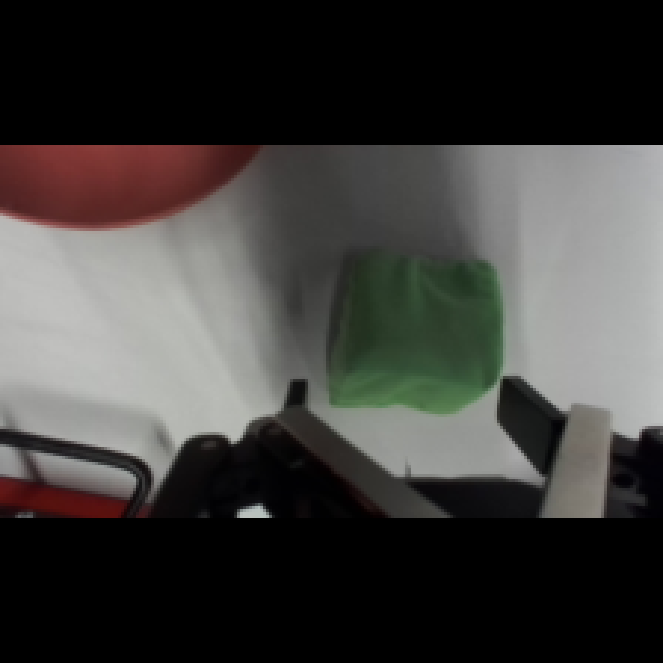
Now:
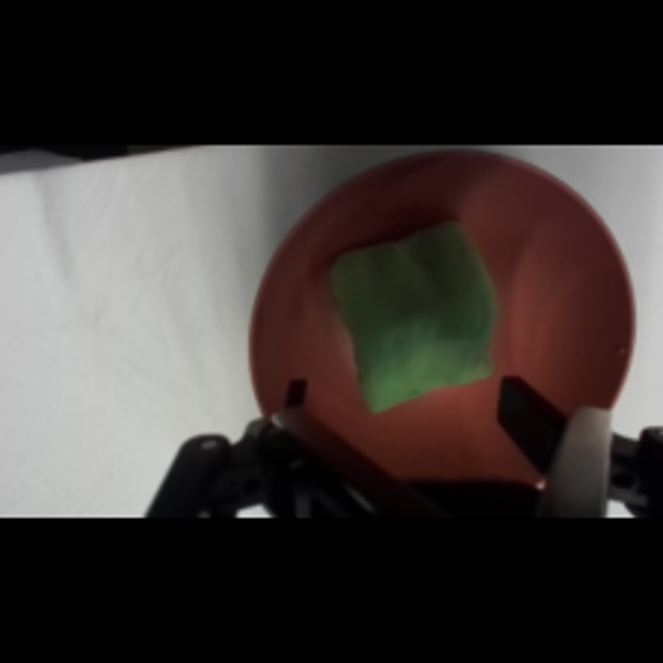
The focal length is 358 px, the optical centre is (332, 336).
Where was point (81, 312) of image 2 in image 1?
out of view
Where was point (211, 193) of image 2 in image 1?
out of view
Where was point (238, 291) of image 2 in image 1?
out of view
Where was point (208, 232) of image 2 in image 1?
out of view
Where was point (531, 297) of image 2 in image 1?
out of view
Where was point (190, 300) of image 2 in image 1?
out of view
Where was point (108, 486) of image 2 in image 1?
out of view
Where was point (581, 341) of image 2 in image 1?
out of view
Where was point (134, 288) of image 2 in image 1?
out of view
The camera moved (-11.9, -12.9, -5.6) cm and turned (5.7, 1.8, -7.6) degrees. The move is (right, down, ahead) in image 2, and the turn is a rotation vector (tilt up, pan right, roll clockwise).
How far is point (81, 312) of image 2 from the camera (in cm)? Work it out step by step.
Same point in image 1: out of view, so can't triangulate
Depth by eye: about 21.5 cm
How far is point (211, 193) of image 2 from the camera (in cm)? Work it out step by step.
Same point in image 1: out of view, so can't triangulate
Depth by eye: about 19.9 cm
